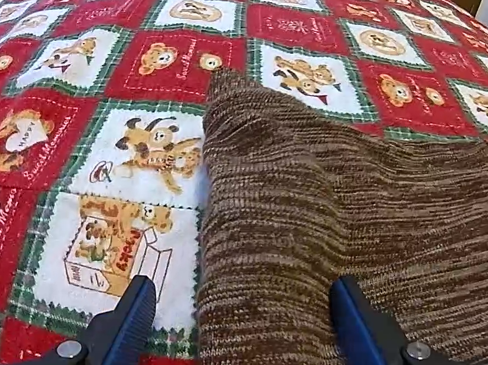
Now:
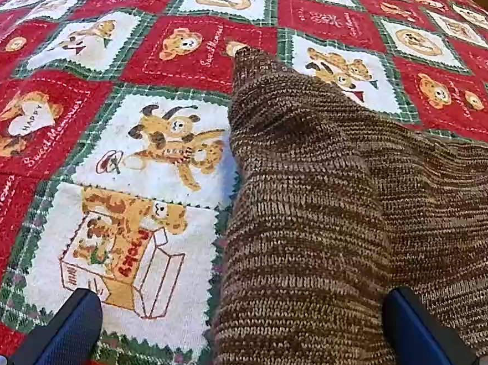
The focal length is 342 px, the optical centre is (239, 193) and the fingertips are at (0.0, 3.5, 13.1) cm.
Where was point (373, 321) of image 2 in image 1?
[323, 296]
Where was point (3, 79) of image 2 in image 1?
out of view
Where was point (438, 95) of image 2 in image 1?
[399, 94]
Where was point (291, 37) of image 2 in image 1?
[259, 47]
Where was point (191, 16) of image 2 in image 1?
[167, 31]
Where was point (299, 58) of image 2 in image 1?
[267, 66]
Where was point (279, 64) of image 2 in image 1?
[247, 79]
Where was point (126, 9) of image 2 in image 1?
[105, 25]
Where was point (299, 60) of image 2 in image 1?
[267, 68]
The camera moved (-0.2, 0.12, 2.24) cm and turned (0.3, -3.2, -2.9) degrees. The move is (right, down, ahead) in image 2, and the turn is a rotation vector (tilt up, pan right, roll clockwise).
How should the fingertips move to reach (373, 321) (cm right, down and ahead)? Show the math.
In image 1: (323, 296)
Lens distortion: too large to triangulate
Depth ≈ 9.2 cm
Right of the camera ≈ 4.0 cm
Down from the camera ≈ 3.9 cm
Offset = (right, down, depth) - fingertips = (4.0, 3.9, 9.2) - (0.0, 3.5, 13.1) = (4.0, 0.4, -3.9) cm
Would the fingertips close on that exact spot? maybe
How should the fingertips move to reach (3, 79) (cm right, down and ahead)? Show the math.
In image 1: out of view, so can't triangulate
Depth ≈ 19.2 cm
Right of the camera ≈ -17.0 cm
Down from the camera ≈ -8.2 cm
Offset = (right, down, depth) - fingertips = (-17.0, -8.2, 19.2) - (0.0, 3.5, 13.1) = (-17.0, -11.7, 6.1) cm
Would the fingertips close on that exact spot? no
